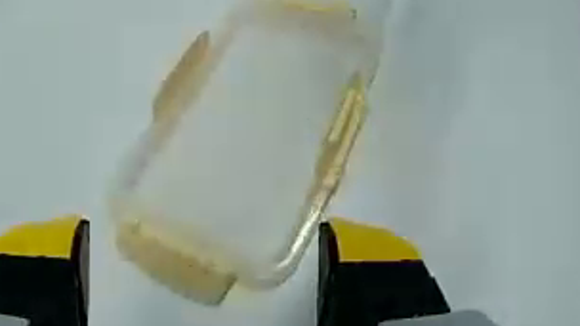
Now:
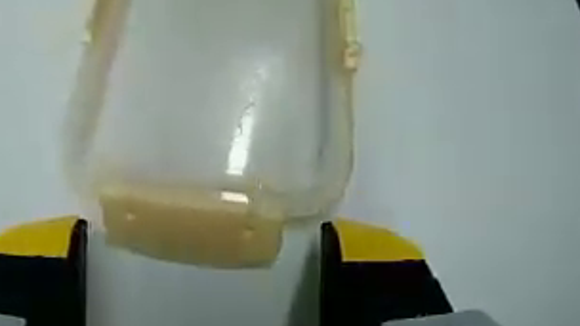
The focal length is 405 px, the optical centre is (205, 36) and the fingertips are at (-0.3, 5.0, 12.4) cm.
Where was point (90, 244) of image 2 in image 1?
[95, 250]
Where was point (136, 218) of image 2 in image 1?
[140, 243]
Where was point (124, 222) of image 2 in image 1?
[132, 244]
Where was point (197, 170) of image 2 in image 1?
[195, 225]
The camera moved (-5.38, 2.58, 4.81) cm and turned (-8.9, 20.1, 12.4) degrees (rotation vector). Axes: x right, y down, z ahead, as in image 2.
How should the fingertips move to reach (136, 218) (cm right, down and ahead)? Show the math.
Match in image 1: (140, 243)
Lens distortion: large, but it mostly cancels out here
With the camera's turn undone = (140, 243) rotated by (8.9, -20.1, -12.4) degrees = (34, 210)
Parallax in x = 34 - 136 = -102 px
Pixels from centre = 34 - 205 = -171 px
Depth = (focal length * move right - pixels from centre * move ahead) / parallax = (405 * (-5.38) - (-171) * 4.81) / (-102) = (-2178.9 - (-822.51)) / (-102) = -1356.39 / (-102) = 13.3 cm
Right of the camera ~ -2.5 cm
Down from the camera ~ 6.5 cm
From the fingertips = (right, down, depth) - fingertips = (-2.5, 6.5, 13.3) - (-0.3, 5.0, 12.4) = (-2.2, 1.5, 0.9) cm
If I closed now, would that point be between the fingertips? maybe
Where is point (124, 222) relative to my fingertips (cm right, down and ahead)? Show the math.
Match in image 1: (132, 244)
Lens distortion: large, but it mostly cancels out here
With the camera's turn undone = (132, 244) rotated by (8.9, -20.1, -12.4) degrees = (26, 214)
Parallax in x = 26 - 124 = -98 px
Pixels from centre = 26 - 205 = -179 px
Depth = (focal length * move right - pixels from centre * move ahead) / parallax = (405 * (-5.38) - (-179) * 4.81) / (-98) = (-2178.9 - (-860.99)) / (-98) = -1317.91 / (-98) = 13.4 cm
Right of the camera ~ -2.9 cm
Down from the camera ~ 6.7 cm
From the fingertips = (right, down, depth) - fingertips = (-2.9, 6.7, 13.4) - (-0.3, 5.0, 12.4) = (-2.6, 1.7, 1.0) cm
If I closed now, would that point be between the fingertips? maybe
